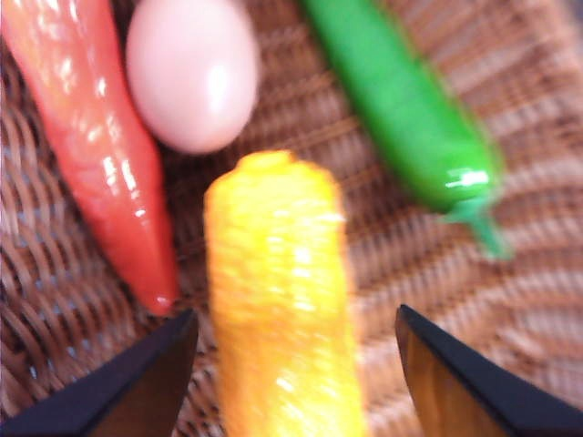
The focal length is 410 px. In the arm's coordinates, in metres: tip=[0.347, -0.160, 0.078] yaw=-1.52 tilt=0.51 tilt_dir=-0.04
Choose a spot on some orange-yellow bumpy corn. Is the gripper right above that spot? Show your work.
Orange-yellow bumpy corn: at (283, 301)
Spot straight below the gripper: (301, 318)
Error right in the image ≈ -0.006 m
Error up in the image ≈ 0.005 m
Image right, in the arm's axes = (cos(yaw), sin(yaw)) = (cos(-1.52), sin(-1.52)) = (0.051, -0.999)
Image up, in the arm's axes = (-sin(yaw), cos(yaw)) = (0.999, 0.051)
Move = error right × image right + error up × image up = -0.006 × (0.051, -0.999) + 0.005 × (0.999, 0.051) = (0.005, 0.006) m
Goal = tip + move = (0.347, -0.160) + (0.005, 0.006) = (0.352, -0.154) m
Length of the move = √(0.005² + 0.006²) = 0.008 m
Lined up (within 0.02 m)? 0.008 < 0.02, so yes
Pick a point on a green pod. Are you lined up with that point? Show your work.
Green pod: at (410, 119)
Spot straight below the gripper: (301, 318)
Error right in the image ≈ 0.038 m
Error up in the image ≈ 0.066 m
Image right, in the arm's axes = (cos(yaw), sin(yaw)) = (cos(-1.52), sin(-1.52)) = (0.051, -0.999)
Image up, in the arm's axes = (-sin(yaw), cos(yaw)) = (0.999, 0.051)
Move = error right × image right + error up × image up = 0.038 × (0.051, -0.999) + 0.066 × (0.999, 0.051) = (0.068, -0.035) m
Goal = tip + move = (0.347, -0.160) + (0.068, -0.035) = (0.415, -0.195) m
Length of the move = √(0.068² + (-0.035)²) = 0.076 m
Lined up (within 0.02 m)? 0.076 ≥ 0.02, so no
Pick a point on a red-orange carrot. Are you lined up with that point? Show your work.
Red-orange carrot: at (101, 137)
Spot straight below the gripper: (301, 318)
Error right in the image ≈ -0.062 m
Error up in the image ≈ 0.057 m
Image right, in the arm's axes = (cos(yaw), sin(yaw)) = (cos(-1.52), sin(-1.52)) = (0.051, -0.999)
Image up, in the arm's axes = (-sin(yaw), cos(yaw)) = (0.999, 0.051)
Move = error right × image right + error up × image up = -0.062 × (0.051, -0.999) + 0.057 × (0.999, 0.051) = (0.054, 0.065) m
Goal = tip + move = (0.347, -0.160) + (0.054, 0.065) = (0.401, -0.095) m
Length of the move = √(0.054² + 0.065²) = 0.085 m
Lined up (within 0.02 m)? 0.085 ≥ 0.02, so no
